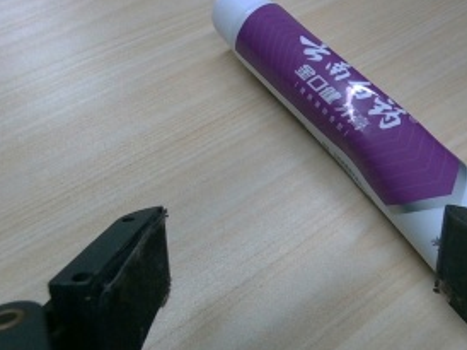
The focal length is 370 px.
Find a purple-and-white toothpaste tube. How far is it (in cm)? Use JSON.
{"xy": [355, 115], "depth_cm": 13.6}
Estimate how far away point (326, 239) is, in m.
0.14
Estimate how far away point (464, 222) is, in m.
0.08
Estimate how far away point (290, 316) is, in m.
0.13
